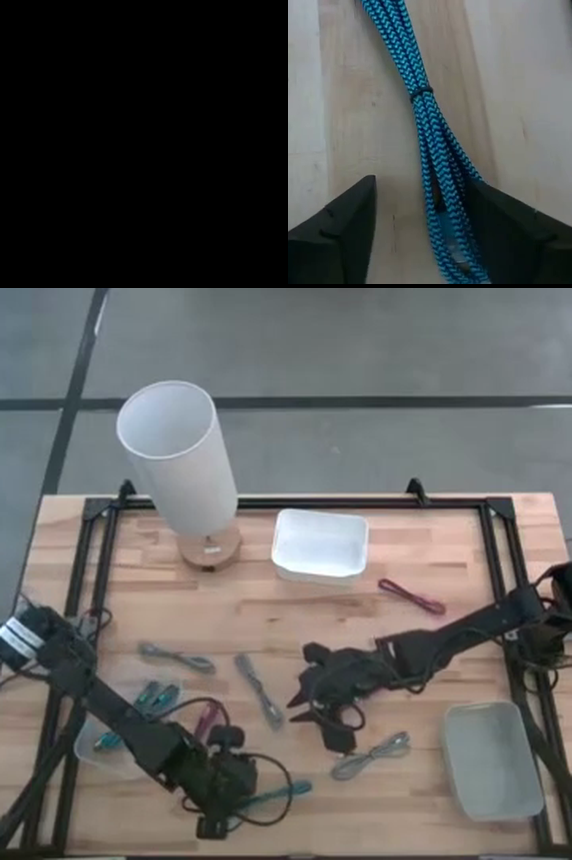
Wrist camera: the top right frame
Depth reading at the spot at pixel <554, 114>? Roughly is fine.
Answer: Looks like 0.14 meters.
Compared with the spot at pixel <450, 154>, is the spot at pixel <517, 144> farther from the camera? (Y/N)
Answer: Y
Find the distance between the spot at pixel <534, 100> and the camera. Roughly is fine.
Answer: 0.14 meters from the camera.
Distance of the spot at pixel <354, 126> from the lens? Roughly is fine.
Answer: It's 0.11 meters away.
Judging from the image, how far is the spot at pixel <517, 144> from the spot at pixel <534, 100>? Roughly is fine.
Answer: Best guess: 0.03 meters.
how far away is the spot at pixel <348, 94> from the camera in this shot
Roughly is fine.
Answer: Roughly 0.11 meters.
Let me know the depth of the spot at pixel <517, 158>. Roughly is fine.
Answer: The depth is 0.13 meters.
how far is it the spot at pixel <554, 114> to the spot at pixel <354, 126>
Roughly is fine.
Answer: Looks like 0.10 meters.
